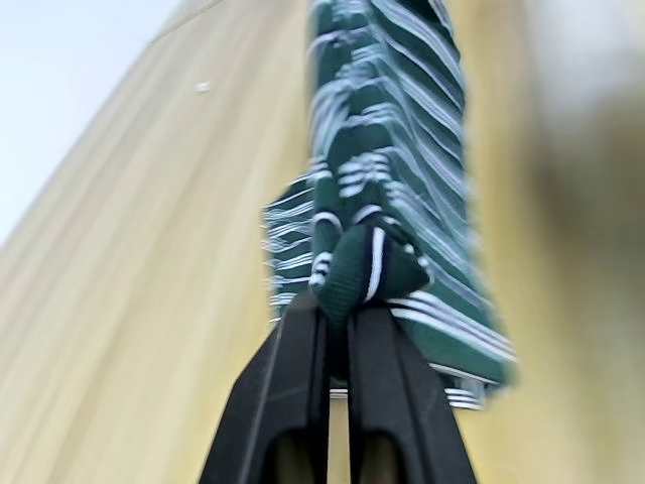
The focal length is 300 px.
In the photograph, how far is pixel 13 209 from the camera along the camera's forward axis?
57.0cm

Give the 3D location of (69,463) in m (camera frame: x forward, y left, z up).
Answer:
(0.267, 0.230, -0.179)

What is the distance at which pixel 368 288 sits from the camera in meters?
0.078

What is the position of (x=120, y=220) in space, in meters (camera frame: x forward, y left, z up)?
(0.426, 0.289, 0.059)

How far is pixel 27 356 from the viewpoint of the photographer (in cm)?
36.6

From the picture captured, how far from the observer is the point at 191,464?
0.221 m

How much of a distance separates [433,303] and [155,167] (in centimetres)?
48.2

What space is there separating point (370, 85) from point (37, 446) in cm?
42.7

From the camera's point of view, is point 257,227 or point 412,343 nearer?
point 412,343

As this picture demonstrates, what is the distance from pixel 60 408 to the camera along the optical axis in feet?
0.994

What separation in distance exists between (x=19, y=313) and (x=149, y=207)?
0.237 m

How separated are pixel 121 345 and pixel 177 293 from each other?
0.076 metres

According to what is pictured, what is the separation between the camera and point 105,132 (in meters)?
0.598

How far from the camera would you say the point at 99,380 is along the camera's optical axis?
300 millimetres

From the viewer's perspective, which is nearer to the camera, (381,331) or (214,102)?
(381,331)

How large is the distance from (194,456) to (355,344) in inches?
8.82

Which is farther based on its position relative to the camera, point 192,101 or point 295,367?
point 192,101

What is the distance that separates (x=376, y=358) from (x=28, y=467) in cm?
40.9

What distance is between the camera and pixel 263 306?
0.853ft

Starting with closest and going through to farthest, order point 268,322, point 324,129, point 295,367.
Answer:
point 295,367 → point 324,129 → point 268,322

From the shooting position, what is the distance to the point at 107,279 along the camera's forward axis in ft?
1.229

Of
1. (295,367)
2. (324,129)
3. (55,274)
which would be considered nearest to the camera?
(295,367)

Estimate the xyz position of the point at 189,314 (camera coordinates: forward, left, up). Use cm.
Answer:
(29.5, 13.3, -5.0)
